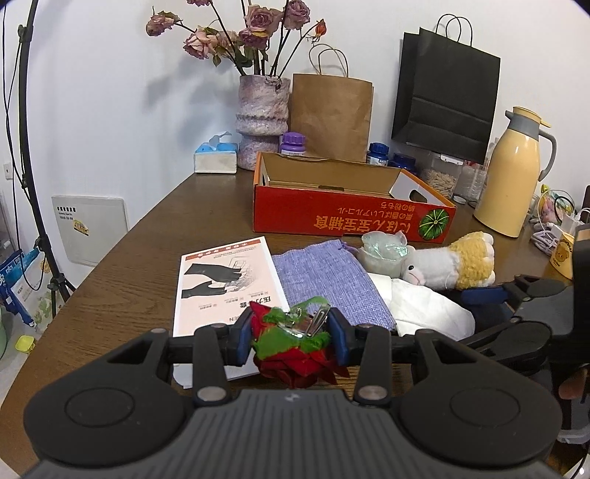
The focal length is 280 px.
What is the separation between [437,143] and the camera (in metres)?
0.592

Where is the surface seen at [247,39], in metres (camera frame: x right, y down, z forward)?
(-0.091, -0.410, 0.428)

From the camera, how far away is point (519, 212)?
482mm

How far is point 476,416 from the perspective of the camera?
4.2 centimetres

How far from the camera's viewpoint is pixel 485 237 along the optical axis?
279 mm

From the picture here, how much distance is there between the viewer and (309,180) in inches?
22.89

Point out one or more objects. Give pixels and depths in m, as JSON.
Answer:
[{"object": "red-green hair clip", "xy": [295, 332], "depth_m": 0.123}, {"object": "lilac woven pouch", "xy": [328, 284], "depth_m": 0.243}, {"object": "red box", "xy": [350, 217], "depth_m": 0.384}]

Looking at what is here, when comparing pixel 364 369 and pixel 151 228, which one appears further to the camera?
pixel 151 228

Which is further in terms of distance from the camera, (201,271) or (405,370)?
(201,271)

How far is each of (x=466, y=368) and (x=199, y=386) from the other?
0.241 ft

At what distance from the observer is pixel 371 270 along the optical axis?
0.290m

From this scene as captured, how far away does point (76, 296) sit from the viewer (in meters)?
0.229

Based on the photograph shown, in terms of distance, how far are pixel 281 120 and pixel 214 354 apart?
0.623 m

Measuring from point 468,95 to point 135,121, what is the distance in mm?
957

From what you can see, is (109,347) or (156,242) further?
(156,242)

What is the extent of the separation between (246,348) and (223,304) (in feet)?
0.364

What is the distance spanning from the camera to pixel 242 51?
52.2 cm

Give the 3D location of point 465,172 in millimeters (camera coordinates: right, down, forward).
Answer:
(549, -232, 732)
